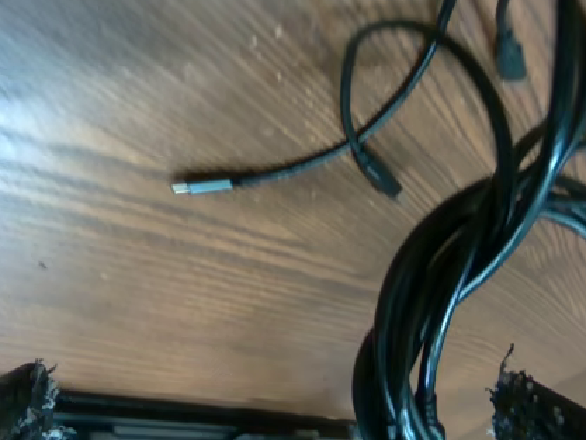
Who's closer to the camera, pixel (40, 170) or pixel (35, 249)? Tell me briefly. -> Looks like pixel (40, 170).
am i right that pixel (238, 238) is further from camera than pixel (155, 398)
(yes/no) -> No
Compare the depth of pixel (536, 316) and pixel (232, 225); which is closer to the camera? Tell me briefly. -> Should be pixel (232, 225).
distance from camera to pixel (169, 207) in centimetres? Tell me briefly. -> 23.2 centimeters or so.
